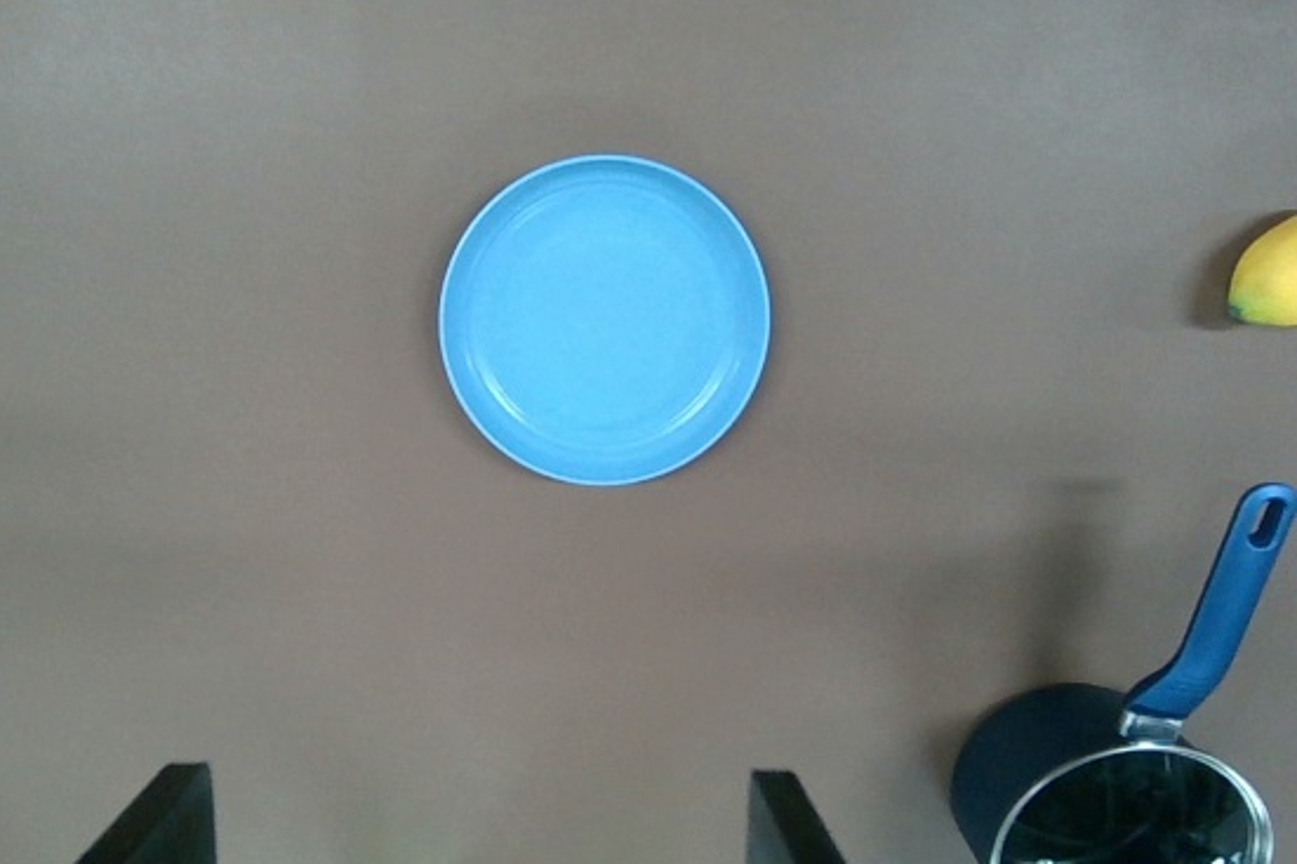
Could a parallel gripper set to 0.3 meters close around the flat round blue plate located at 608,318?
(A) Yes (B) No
(A) Yes
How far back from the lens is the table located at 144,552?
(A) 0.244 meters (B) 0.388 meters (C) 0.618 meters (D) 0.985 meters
(C) 0.618 meters
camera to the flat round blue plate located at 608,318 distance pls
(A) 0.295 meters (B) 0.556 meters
(B) 0.556 meters
